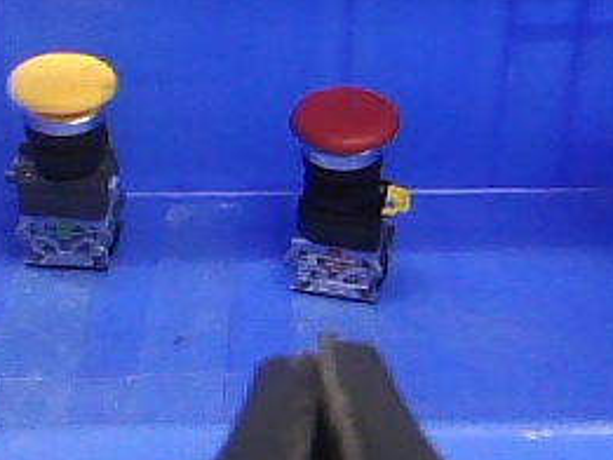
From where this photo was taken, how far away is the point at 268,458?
9.2 cm.

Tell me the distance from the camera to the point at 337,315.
43.2 cm.

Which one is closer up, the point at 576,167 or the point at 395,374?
The point at 395,374.

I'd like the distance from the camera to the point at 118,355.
41.4 cm.

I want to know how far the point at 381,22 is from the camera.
44.8 cm.

